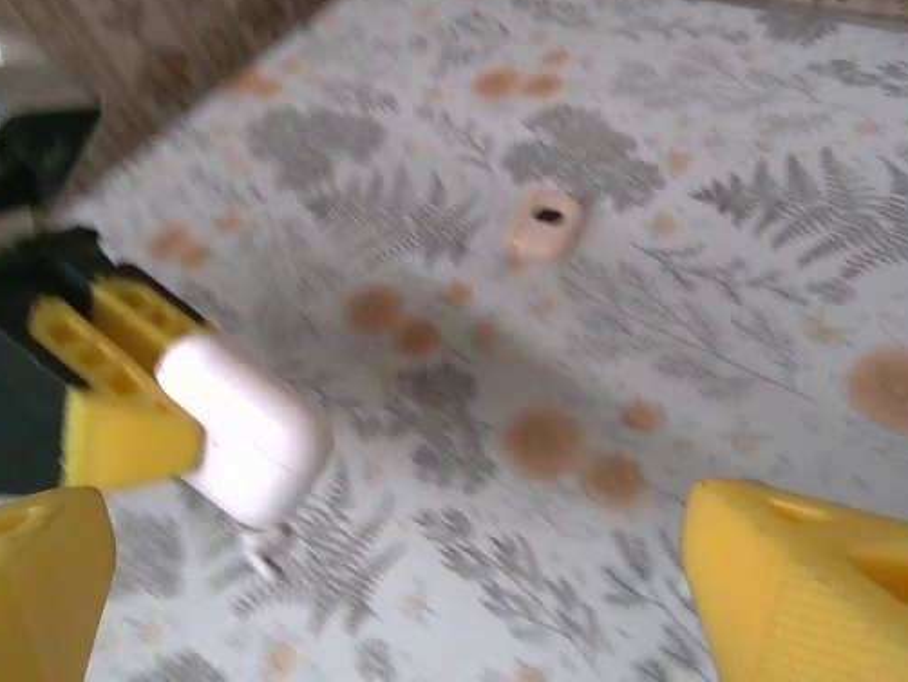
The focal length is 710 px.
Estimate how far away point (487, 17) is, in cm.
67.1
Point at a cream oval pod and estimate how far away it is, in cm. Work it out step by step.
Position in the image: (268, 438)
Endpoints: (156, 378), (309, 487)
Apparent size = √((309 − 156)² + (487 − 378)²) = 188 px
Physical size ≈ 5.6 cm
Depth = focal length × physical size / apparent size = 710 × 5.6 / 188 = 21.1 cm
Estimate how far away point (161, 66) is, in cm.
76.1
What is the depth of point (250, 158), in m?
0.637
